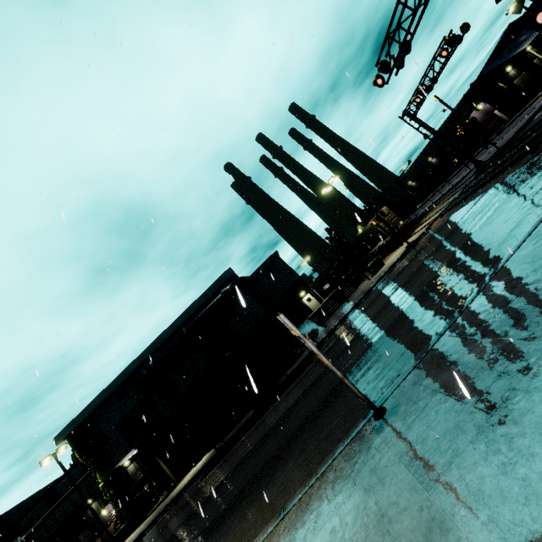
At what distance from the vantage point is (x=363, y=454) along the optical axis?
488 cm

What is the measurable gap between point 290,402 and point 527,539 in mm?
13198

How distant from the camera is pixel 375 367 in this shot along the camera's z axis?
27.7ft

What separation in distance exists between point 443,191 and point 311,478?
1740 inches

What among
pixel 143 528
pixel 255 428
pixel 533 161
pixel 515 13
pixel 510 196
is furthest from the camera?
pixel 143 528

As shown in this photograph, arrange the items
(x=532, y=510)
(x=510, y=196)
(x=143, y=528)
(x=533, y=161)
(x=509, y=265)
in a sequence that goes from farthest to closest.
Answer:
(x=143, y=528) → (x=533, y=161) → (x=510, y=196) → (x=509, y=265) → (x=532, y=510)

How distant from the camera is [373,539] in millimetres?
3336

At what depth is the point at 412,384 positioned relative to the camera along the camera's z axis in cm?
536

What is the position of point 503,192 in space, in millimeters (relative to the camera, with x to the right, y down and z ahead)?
(10689, -3602, 12461)

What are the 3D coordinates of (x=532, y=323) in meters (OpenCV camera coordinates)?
(3.86, 0.78, 4.00)

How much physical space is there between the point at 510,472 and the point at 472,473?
405 millimetres

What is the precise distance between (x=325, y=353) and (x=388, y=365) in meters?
9.61

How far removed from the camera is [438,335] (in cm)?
604

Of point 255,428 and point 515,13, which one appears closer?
point 515,13

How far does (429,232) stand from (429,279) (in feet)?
40.1

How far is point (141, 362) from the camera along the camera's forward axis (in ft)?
82.6

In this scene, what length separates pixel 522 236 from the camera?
21.4 ft

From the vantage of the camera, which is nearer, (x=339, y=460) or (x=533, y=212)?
(x=339, y=460)

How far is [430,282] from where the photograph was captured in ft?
35.3

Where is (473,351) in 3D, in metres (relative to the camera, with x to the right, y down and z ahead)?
(3.46, 1.37, 4.63)

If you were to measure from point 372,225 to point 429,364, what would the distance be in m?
26.8

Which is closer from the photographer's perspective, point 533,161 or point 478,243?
point 478,243

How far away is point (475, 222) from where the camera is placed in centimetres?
1238
